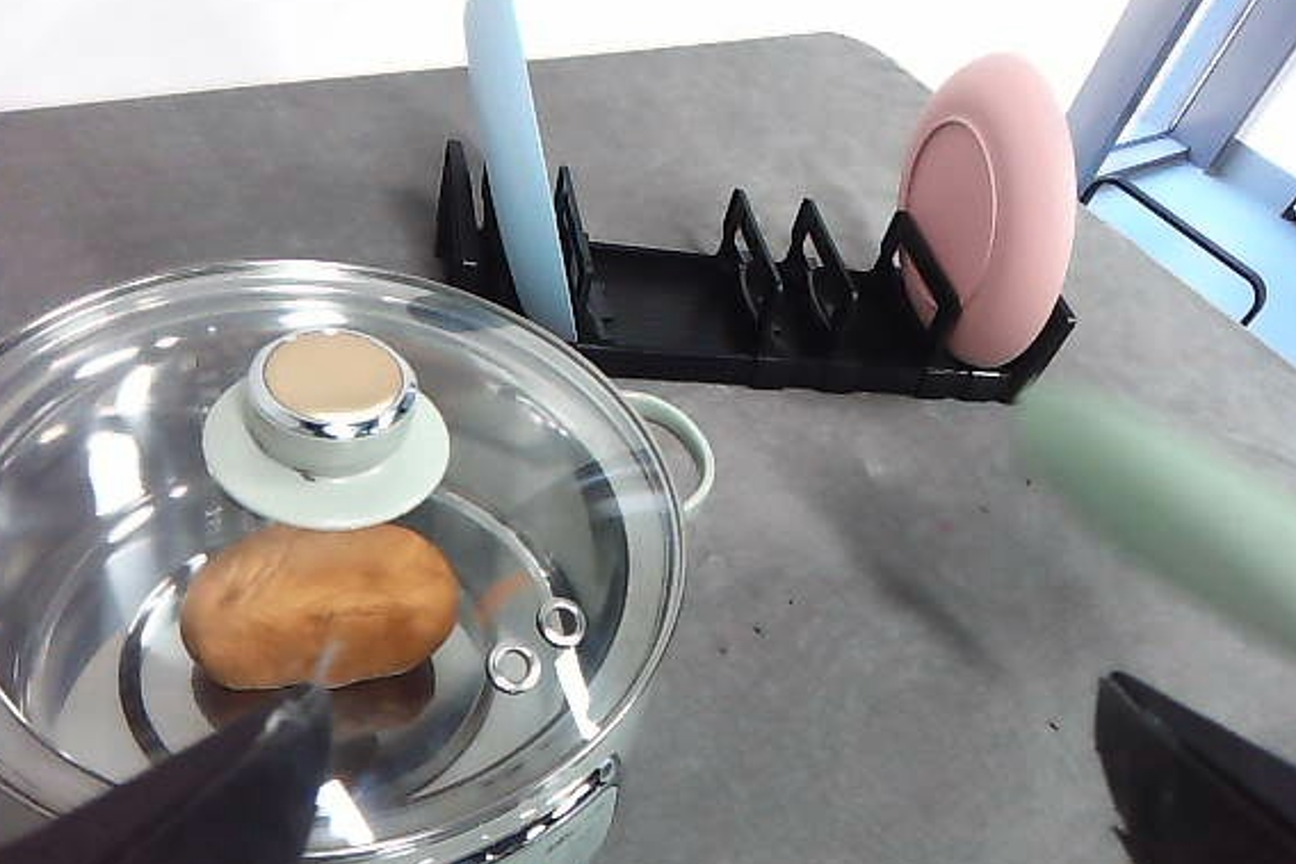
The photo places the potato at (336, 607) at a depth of 0.366 metres.
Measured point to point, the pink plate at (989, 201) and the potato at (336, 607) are 0.449 metres apart.
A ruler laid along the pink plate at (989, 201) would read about 0.176 metres.
